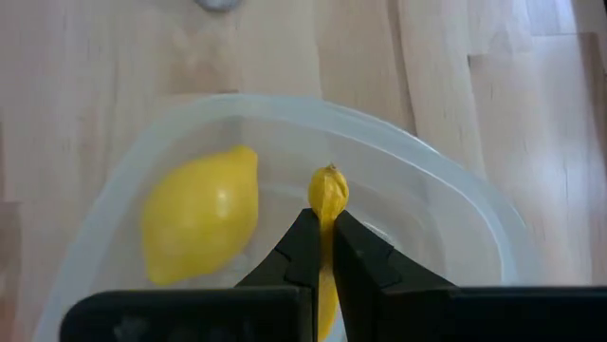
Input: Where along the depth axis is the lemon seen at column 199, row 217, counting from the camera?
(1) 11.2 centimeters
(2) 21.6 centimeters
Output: 1
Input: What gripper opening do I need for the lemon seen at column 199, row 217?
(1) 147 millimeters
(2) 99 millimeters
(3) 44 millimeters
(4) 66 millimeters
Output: 3
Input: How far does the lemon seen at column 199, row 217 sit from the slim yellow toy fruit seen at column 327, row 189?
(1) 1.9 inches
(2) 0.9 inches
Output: 1
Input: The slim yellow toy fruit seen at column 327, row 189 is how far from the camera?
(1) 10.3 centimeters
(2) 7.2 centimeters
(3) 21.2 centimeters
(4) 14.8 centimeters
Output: 1
